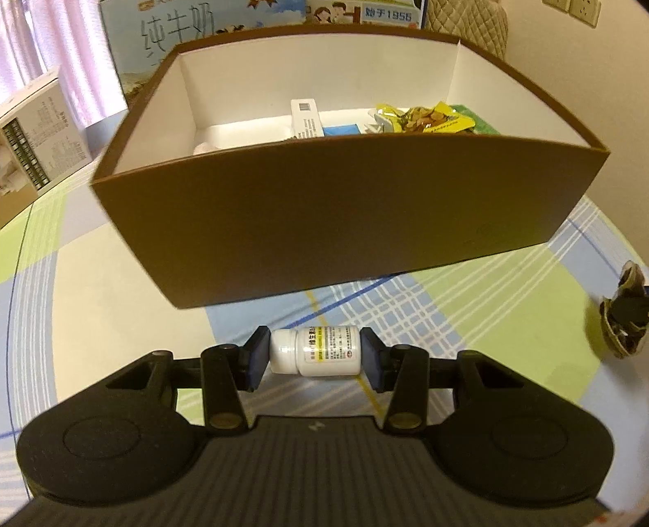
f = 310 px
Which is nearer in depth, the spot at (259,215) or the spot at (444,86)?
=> The spot at (259,215)
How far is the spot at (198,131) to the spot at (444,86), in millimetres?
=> 323 millimeters
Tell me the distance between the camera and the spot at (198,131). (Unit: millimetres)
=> 320 millimeters
